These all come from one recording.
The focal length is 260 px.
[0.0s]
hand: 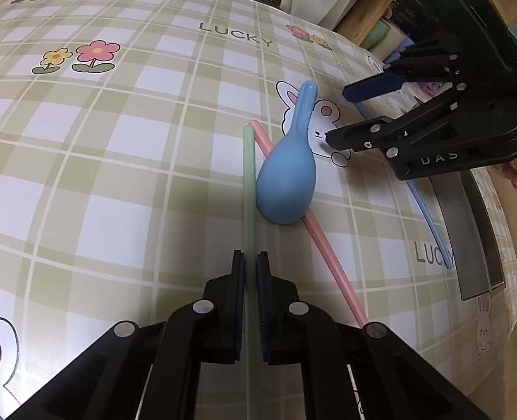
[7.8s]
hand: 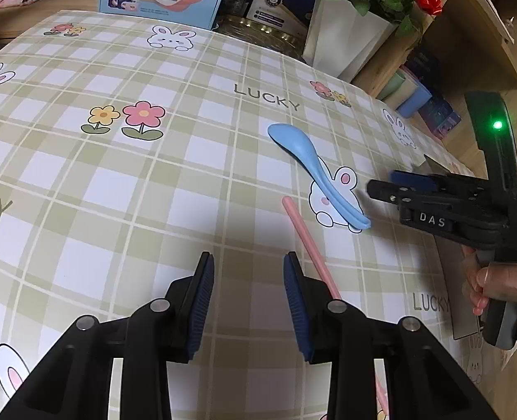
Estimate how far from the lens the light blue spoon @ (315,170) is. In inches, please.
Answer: Somewhere near 10.0 inches.
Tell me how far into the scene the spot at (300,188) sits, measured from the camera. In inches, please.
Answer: Roughly 9.5 inches.
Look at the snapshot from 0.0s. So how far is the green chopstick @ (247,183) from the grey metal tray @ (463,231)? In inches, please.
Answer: Straight line: 9.9 inches.
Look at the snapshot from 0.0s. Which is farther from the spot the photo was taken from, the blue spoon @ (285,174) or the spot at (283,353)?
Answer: The blue spoon @ (285,174) is more distant.
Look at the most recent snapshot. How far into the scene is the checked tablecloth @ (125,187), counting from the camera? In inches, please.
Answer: That's 6.7 inches.
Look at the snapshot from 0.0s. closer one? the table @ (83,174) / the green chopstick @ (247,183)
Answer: The table sits closer.
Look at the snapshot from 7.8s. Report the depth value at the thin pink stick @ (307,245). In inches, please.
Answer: Around 8.2 inches.
